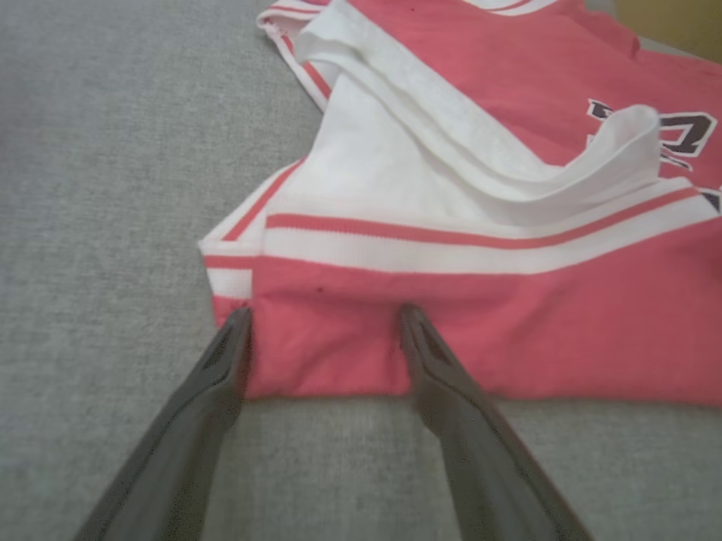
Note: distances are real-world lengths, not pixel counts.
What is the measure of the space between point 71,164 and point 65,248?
0.103 ft

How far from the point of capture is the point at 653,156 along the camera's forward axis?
128 mm

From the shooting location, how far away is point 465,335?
10.9cm

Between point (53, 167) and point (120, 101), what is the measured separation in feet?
0.12

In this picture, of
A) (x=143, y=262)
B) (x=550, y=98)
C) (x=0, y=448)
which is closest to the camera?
(x=0, y=448)

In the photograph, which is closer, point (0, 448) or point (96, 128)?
point (0, 448)

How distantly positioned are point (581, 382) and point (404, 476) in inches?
2.42

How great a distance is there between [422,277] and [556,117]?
0.12 m

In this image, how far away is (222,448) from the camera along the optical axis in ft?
0.27

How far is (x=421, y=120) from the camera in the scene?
13.2 cm

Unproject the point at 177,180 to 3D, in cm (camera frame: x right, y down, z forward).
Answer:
(-5.8, -2.9, 11.3)

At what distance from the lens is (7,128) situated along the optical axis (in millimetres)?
106

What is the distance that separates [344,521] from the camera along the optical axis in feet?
0.28

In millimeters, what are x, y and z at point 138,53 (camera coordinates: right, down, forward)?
(-88, -86, 138)

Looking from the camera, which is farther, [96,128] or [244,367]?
[96,128]

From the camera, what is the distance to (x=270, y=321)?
0.312 ft

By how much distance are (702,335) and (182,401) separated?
0.535 ft

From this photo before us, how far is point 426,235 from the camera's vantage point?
11.2cm

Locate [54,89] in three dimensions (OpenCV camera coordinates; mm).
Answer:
(-108, -64, 119)

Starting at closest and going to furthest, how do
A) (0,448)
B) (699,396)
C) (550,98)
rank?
1. (0,448)
2. (699,396)
3. (550,98)

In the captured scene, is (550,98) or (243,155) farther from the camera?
(550,98)

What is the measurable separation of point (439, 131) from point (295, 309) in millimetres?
81

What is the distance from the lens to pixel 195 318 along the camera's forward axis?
0.310 ft
